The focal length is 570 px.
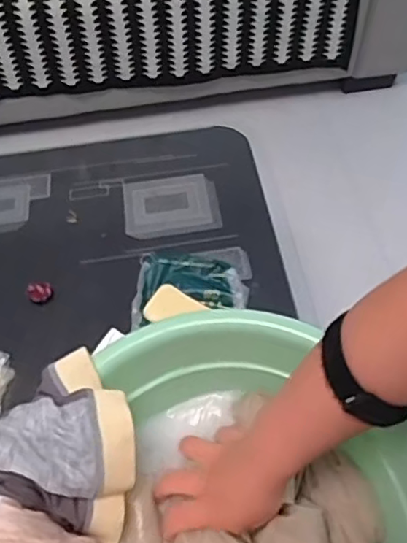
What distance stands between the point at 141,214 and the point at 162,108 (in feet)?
2.323

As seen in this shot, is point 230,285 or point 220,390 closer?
point 220,390

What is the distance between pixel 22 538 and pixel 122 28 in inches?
38.64

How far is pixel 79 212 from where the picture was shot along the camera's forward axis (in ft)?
2.464

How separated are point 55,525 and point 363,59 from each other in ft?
4.233

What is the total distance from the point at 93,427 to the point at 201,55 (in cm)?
95.7

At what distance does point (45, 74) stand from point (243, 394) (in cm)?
91.9

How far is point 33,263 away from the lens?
0.706 m

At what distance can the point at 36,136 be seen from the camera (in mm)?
1366

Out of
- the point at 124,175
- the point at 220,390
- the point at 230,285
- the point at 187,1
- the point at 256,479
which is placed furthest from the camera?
the point at 187,1

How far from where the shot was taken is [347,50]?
1333 mm

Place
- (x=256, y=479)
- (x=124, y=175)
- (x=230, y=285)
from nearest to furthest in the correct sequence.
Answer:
(x=256, y=479) < (x=230, y=285) < (x=124, y=175)

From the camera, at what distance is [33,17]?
1.097 metres

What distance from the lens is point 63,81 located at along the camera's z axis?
4.056 feet

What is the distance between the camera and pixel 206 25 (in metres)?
1.158

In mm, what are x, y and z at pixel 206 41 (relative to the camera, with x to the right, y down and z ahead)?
(6, -503, 1188)

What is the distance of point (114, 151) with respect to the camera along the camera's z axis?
0.799m

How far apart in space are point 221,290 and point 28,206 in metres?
0.284

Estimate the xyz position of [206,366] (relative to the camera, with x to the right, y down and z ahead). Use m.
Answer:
(0.003, 0.083, 0.555)

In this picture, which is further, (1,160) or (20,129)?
(20,129)

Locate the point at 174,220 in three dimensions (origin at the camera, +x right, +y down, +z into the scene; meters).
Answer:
(-0.037, -0.069, 0.740)

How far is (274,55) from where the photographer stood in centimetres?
127.1

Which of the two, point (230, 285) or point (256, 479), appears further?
point (230, 285)
